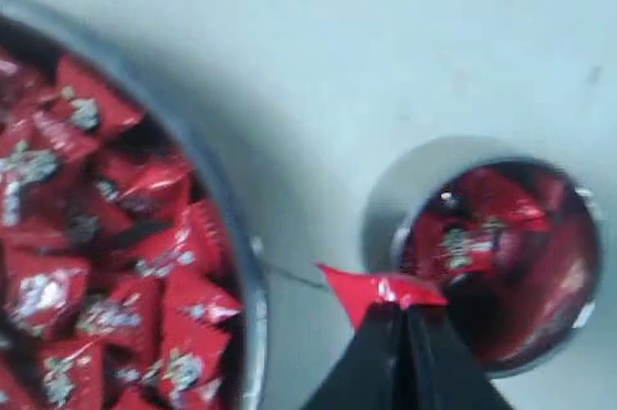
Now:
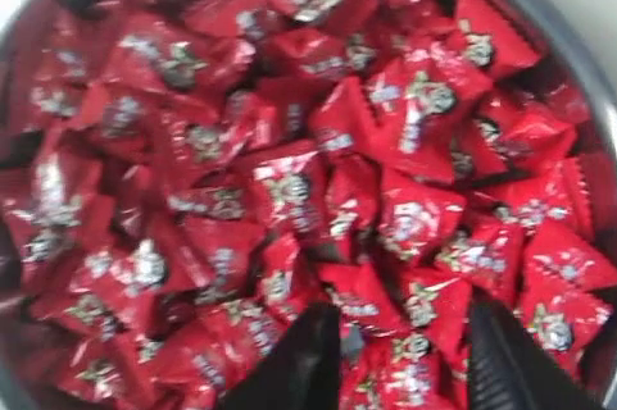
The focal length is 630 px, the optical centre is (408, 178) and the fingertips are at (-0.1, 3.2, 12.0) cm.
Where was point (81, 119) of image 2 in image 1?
out of view
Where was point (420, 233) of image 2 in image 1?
[48, 305]
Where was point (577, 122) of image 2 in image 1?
[188, 171]
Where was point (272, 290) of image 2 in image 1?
out of view
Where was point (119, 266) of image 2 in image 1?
out of view
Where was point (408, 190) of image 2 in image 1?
[32, 263]
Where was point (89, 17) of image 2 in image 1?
out of view
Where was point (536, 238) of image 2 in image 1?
[169, 287]
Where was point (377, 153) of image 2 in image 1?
out of view
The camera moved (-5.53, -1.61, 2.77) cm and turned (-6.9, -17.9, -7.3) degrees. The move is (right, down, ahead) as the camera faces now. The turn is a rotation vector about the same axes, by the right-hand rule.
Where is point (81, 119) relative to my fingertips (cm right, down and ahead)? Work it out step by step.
In image 1: out of view, so can't triangulate
Estimated depth ≈ 21.4 cm
Right of the camera = (x - centre x) × depth / focal length = (81 - 408) × 21.4 / 630 = -11.1 cm
Down from the camera = (y - centre y) × depth / focal length = (119 - 178) × 21.4 / 630 = -2.0 cm
Offset = (right, down, depth) - fingertips = (-11.1, -2.0, 21.4) - (-0.1, 3.2, 12.0) = (-11.0, -5.2, 9.4) cm
Would closing now pinch that exact spot? no
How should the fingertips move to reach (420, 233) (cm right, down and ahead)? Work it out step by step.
In image 1: (48, 305)
Lens distortion: small
Corrected for the turn = (48, 305) rotated by (6.9, 17.9, 7.3) degrees = (272, 188)
Disparity in x = 272 - 420 = -148 px
Pixels from centre = 272 - 408 = -136 px
Depth = (focal length × move right - pixels from centre × move ahead) / disparity = (630 × (-5.53) - (-136) × 2.77) / (-148) = (-3483.9 - (-376.72)) / (-148) = -3107.18 / (-148) = 21.0 cm
Right of the camera = (x - centre x) × depth / focal length = (420 - 408) × 21.0 / 630 = 0.4 cm
Down from the camera = (y - centre y) × depth / focal length = (233 - 178) × 21.0 / 630 = 1.8 cm
Offset = (right, down, depth) - fingertips = (0.4, 1.8, 21.0) - (-0.1, 3.2, 12.0) = (0.5, -1.4, 9.0) cm
Would closing now pinch that exact spot? no
